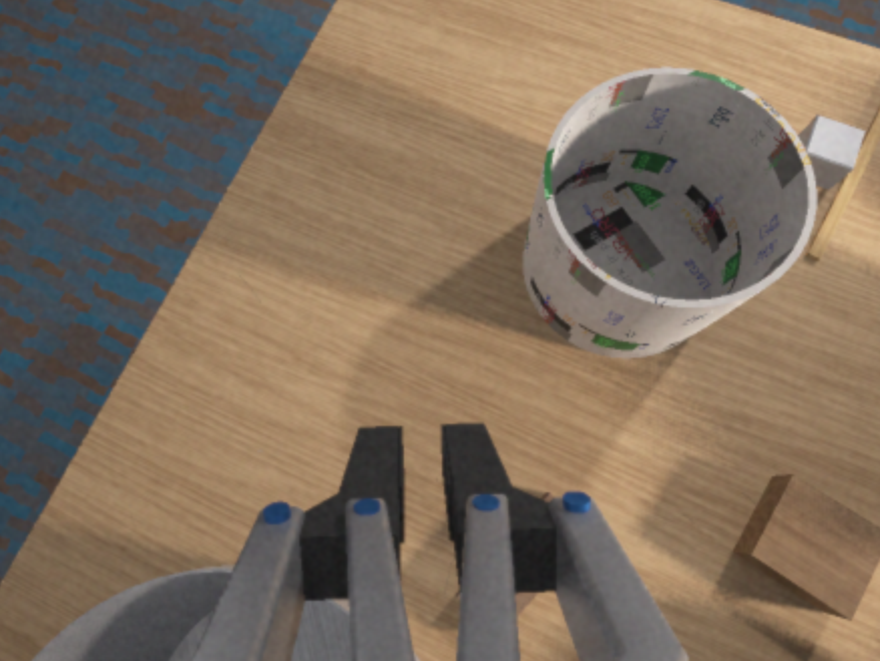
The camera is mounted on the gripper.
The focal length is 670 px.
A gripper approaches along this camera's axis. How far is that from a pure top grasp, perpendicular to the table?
Approx. 14°
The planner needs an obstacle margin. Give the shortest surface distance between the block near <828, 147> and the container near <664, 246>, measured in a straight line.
Approx. 0.072 metres
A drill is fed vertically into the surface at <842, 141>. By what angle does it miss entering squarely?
Approx. 0°
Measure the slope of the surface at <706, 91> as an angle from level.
Approx. 89°
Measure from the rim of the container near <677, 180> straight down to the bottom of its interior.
Approx. 0.121 metres
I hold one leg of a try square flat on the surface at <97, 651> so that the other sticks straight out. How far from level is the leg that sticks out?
Approx. 6°
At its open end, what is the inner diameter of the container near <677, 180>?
Approx. 0.127 metres
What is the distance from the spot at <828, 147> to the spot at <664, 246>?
Approx. 0.124 metres
